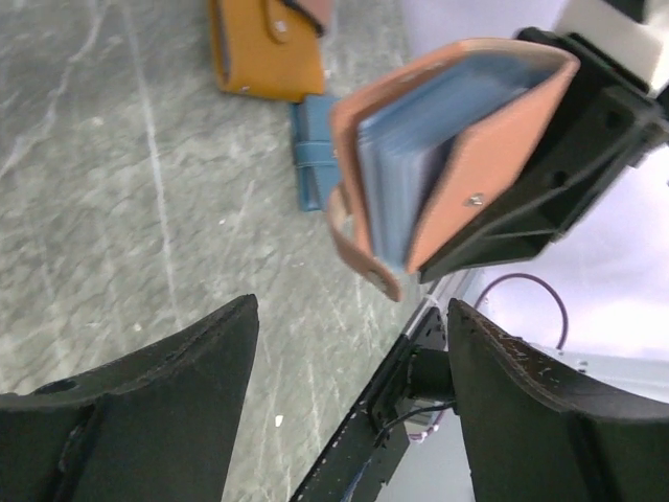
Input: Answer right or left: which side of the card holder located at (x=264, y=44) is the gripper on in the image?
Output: Right
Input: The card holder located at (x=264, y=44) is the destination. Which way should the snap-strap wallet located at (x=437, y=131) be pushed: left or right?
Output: Left
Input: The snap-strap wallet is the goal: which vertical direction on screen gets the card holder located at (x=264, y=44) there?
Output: Down
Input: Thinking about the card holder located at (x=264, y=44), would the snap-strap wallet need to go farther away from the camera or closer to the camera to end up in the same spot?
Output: Farther
